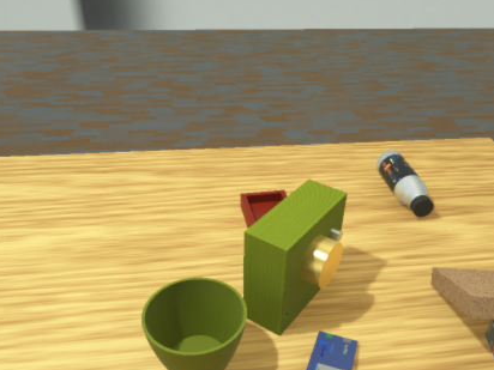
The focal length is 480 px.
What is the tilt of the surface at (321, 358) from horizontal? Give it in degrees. 10°.
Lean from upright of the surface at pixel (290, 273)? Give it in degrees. 0°.
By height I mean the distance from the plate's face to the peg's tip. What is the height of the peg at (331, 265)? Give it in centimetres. 2.2cm.
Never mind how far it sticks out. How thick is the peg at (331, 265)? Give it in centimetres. 5.2cm.
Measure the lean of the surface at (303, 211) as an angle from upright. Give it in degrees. 90°.
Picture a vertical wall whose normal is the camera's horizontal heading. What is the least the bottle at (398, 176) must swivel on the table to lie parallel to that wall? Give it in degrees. 83°.
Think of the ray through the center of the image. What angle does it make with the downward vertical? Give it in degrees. 58°.
